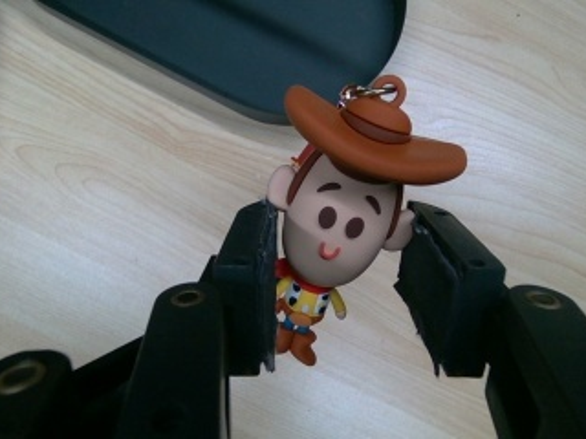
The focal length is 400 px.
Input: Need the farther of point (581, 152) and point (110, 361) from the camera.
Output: point (581, 152)
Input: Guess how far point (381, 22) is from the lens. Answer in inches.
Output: 11.0
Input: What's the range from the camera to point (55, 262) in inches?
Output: 11.0
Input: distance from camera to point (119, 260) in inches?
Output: 11.0
